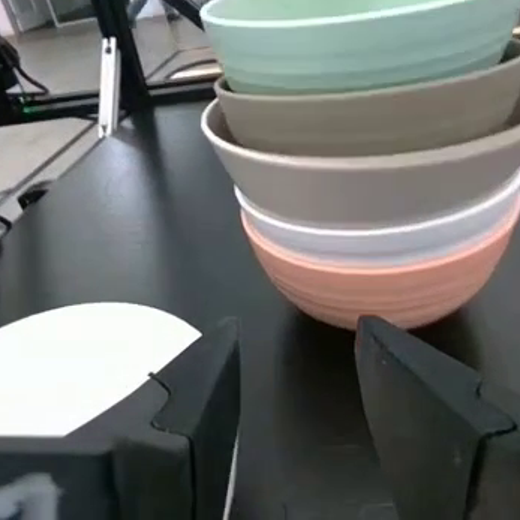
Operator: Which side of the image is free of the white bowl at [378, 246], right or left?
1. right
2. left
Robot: 2. left
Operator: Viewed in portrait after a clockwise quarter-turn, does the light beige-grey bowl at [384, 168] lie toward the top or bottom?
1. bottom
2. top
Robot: 1. bottom
